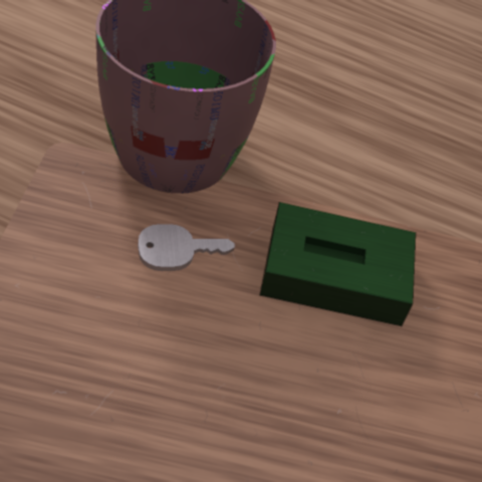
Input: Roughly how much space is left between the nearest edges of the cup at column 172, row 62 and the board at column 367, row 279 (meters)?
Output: 0.034
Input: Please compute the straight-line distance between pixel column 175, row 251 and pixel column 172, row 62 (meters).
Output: 0.115
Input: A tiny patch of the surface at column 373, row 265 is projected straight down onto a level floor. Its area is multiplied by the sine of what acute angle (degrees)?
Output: 90
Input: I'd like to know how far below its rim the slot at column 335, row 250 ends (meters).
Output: 0.005
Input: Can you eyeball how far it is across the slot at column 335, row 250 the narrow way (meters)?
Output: 0.010
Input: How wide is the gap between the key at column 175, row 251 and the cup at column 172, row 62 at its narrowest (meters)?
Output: 0.023
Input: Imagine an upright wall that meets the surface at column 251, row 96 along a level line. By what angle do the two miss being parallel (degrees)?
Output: 2
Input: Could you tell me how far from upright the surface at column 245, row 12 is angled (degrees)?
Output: 1
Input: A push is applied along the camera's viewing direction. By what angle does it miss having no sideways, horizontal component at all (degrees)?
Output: 41
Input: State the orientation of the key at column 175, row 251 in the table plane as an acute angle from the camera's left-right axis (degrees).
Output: 7
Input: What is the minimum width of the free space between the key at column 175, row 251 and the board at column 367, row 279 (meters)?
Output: 0.017
